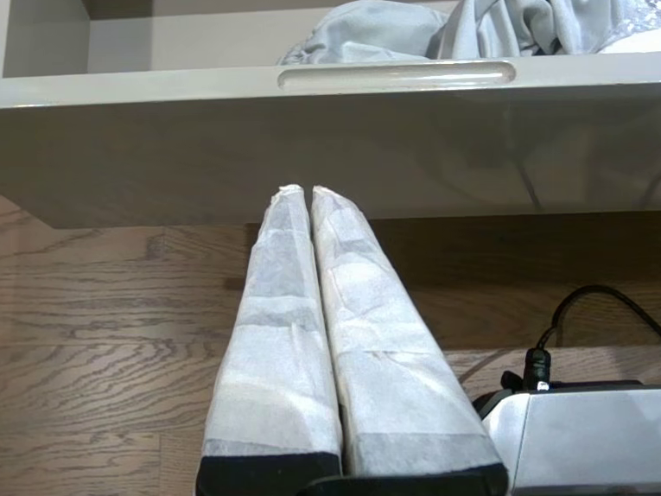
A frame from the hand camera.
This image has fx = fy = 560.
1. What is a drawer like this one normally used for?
Storing clothes or household items.
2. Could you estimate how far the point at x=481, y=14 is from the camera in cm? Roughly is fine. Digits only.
46
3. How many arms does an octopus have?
An octopus has eight arms.
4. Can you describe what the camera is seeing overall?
The view looks down at an open, glossy drawer with pale grey fabric inside it, above a wood-grain floor. Two gripper fingers wrapped in whitish tape reach toward the drawer front. At the lower right there is a silver and black device with a black cable plugged into it.
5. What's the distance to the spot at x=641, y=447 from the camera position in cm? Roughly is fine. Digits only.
62
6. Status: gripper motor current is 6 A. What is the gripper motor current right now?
The gripper motor current is 6 A.
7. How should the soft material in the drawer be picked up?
Pinch a loose fold gently and lift it slowly so it doesn't snag on the drawer edge.
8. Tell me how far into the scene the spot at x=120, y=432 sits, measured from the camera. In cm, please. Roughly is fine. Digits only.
80
